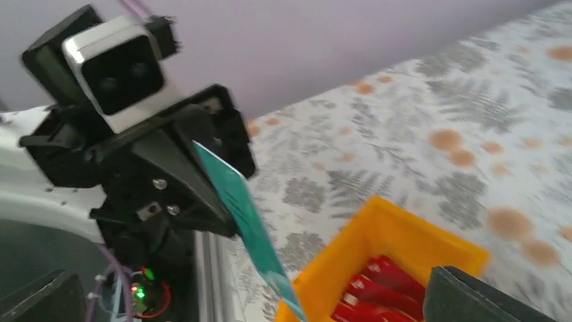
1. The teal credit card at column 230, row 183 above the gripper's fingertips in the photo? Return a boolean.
true
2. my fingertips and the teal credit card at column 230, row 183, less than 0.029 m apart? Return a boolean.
false
